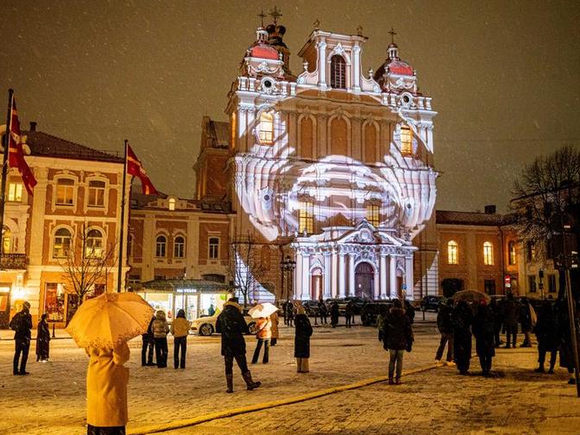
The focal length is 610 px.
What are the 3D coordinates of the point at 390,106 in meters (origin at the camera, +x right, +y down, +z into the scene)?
(9.97, -11.05, 60.95)

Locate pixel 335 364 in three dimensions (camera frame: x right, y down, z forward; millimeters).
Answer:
(1243, 4005, 16683)

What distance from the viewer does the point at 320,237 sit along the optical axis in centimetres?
5432

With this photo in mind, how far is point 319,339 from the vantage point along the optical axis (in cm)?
2667

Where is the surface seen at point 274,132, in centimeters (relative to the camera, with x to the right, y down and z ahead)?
(-143, -799, 5727)

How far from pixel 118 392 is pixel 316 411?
182 inches

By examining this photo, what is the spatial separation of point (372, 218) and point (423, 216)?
538cm

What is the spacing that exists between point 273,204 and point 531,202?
2196cm

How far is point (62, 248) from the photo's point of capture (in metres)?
35.7

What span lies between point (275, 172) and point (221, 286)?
2275 centimetres

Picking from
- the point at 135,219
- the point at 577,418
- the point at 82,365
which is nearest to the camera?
the point at 577,418

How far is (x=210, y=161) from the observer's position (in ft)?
223

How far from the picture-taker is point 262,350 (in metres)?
21.4

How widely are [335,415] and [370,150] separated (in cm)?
5184

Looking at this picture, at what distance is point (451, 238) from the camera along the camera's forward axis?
64.4 metres

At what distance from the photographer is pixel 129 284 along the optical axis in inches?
1596

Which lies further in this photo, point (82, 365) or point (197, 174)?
point (197, 174)

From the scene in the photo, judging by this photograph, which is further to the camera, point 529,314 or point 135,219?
point 135,219

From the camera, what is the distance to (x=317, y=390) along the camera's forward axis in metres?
12.1

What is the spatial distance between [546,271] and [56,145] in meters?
43.8

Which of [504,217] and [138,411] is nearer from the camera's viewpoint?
[138,411]

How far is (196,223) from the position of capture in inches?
2128

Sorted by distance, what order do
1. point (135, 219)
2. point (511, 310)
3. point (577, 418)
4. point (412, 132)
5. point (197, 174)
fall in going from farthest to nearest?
point (197, 174)
point (412, 132)
point (135, 219)
point (511, 310)
point (577, 418)
